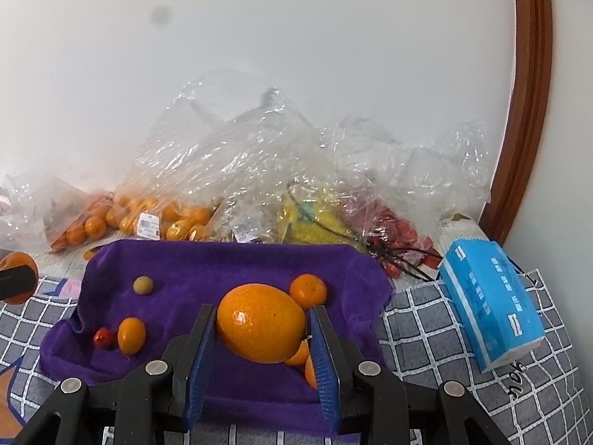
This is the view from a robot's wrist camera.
Q: From the camera, how far is the oval orange fruit at (x=258, y=321) (m)? Round it. Leave out the unit.
A: 0.11
Q: How far back from the lens is the blue tissue pack at (x=501, y=323) (m)? Round it. Leave out the unit.
A: 0.21
Q: will need to grip the oval orange fruit at (x=258, y=321), how wide is it
Measure in m. Round it. Leave out the unit.
A: 0.04
